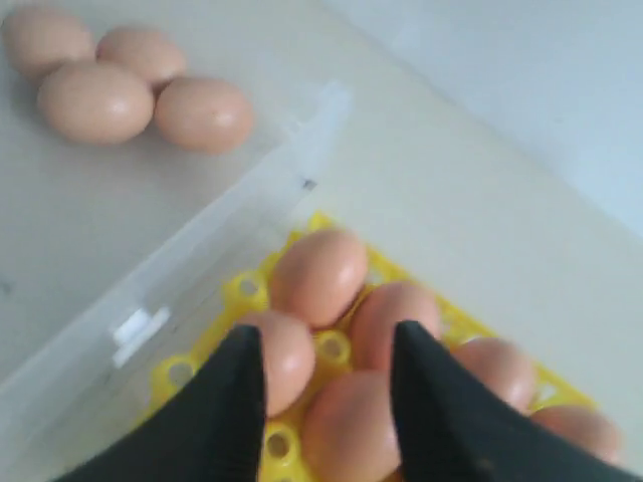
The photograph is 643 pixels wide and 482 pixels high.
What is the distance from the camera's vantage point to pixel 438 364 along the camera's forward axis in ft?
0.31

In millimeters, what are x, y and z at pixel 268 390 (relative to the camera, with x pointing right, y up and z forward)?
(-20, -65, 191)

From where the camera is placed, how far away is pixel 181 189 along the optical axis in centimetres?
30.9

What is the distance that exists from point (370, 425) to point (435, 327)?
0.06 meters

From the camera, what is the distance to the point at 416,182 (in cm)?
39.2

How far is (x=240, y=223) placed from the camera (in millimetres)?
289

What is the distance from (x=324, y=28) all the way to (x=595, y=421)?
1.298 ft

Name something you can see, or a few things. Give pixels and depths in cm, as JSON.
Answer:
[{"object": "tray", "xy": [246, 291], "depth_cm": 23.1}, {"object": "egg", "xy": [353, 427], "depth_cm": 18.9}]

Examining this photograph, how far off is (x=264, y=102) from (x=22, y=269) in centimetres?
20.8

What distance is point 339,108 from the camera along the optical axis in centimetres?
30.8

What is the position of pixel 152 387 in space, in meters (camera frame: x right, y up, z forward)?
(-0.067, -0.066, 0.198)

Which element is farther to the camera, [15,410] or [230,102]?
[230,102]

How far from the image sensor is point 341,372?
0.704ft

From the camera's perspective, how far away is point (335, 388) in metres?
0.20

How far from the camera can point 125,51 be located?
293 millimetres

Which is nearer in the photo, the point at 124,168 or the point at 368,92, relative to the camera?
the point at 124,168

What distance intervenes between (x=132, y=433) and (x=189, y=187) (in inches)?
9.85
